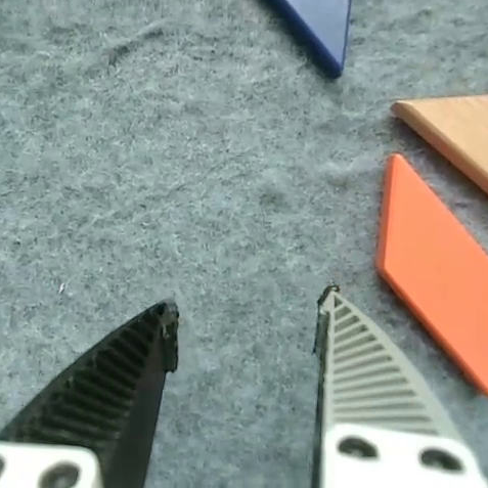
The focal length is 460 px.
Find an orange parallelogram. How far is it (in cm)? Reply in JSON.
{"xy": [441, 269], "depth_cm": 13.1}
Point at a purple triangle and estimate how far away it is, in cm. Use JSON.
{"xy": [318, 29], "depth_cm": 13.5}
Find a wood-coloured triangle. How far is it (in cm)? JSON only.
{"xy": [480, 135], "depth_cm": 13.0}
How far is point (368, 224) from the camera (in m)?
0.14
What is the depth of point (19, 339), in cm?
15.6
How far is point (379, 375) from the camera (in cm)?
9.5
